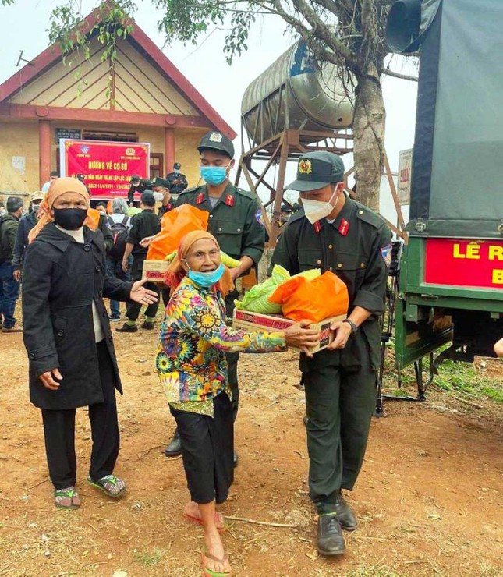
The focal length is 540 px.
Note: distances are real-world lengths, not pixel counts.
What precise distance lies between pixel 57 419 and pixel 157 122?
448 inches

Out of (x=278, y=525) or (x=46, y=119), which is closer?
(x=278, y=525)

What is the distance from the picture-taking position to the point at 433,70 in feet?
12.5

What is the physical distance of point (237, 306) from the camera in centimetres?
277

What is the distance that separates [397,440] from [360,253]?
205 cm

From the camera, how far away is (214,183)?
379cm

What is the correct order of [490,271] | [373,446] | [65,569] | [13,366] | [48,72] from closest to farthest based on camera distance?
[65,569]
[490,271]
[373,446]
[13,366]
[48,72]

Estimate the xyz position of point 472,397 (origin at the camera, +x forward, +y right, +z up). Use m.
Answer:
(5.45, 2.23, -1.09)

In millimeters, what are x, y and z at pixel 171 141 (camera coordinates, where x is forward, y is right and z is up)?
(13680, -2006, 3707)

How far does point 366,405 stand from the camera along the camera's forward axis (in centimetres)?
294

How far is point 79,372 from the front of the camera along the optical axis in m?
3.08

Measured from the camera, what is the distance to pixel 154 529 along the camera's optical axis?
301 centimetres

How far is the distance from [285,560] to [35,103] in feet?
41.1

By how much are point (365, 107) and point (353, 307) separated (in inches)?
172

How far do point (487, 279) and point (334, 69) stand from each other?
22.2 feet

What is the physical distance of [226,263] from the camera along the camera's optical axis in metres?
3.48

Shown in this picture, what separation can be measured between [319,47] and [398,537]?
5.76m

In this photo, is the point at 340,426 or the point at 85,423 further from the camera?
the point at 85,423

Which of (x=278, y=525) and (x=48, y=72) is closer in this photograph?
(x=278, y=525)

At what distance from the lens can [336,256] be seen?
9.59ft

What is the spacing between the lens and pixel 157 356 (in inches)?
108

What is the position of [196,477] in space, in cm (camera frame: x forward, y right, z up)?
(263, -26, -92)

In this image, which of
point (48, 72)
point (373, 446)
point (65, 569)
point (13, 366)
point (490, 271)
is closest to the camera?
point (65, 569)
